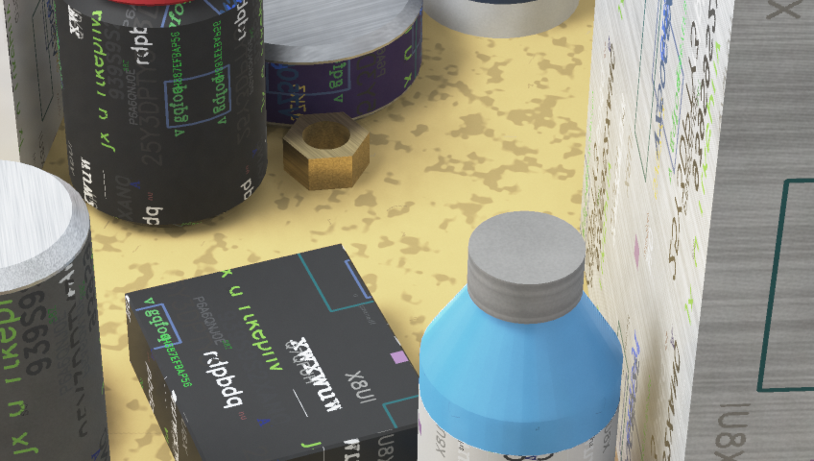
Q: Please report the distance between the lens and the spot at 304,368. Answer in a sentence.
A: The distance between the lens and the spot at 304,368 is 29.0 inches.
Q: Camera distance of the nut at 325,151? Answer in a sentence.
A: From the lens, the nut at 325,151 is about 33.3 inches away.
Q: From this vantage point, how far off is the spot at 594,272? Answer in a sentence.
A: Along the camera's viewing axis, the spot at 594,272 is 31.2 inches out.
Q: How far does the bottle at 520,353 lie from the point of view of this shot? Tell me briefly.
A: The bottle at 520,353 is at a depth of 25.1 inches.
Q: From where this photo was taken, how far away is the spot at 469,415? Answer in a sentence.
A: The spot at 469,415 appears at a camera distance of 25.4 inches.
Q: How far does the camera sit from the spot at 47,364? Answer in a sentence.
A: The estimated depth of the spot at 47,364 from the camera is 24.6 inches.
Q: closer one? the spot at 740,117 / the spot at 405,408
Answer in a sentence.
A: Of the spot at 405,408 and the spot at 740,117, the one nearer the lens is the spot at 740,117.
